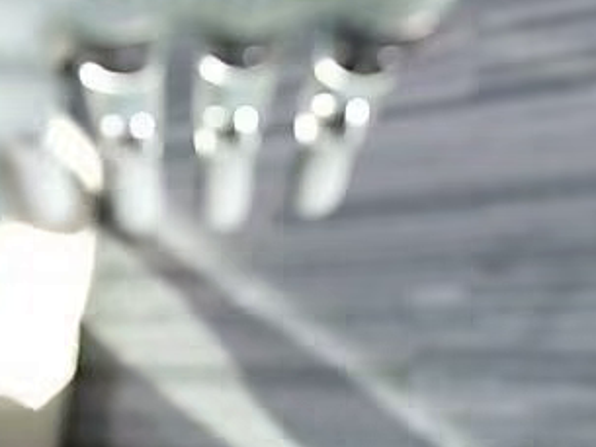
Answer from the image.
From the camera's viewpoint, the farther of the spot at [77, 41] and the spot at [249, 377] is the spot at [249, 377].
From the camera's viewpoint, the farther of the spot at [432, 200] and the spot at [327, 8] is the spot at [432, 200].
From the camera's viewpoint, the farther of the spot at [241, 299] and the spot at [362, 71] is the spot at [241, 299].
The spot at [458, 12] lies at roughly 69.4 cm from the camera.
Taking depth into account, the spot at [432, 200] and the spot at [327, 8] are 51.6 cm apart.
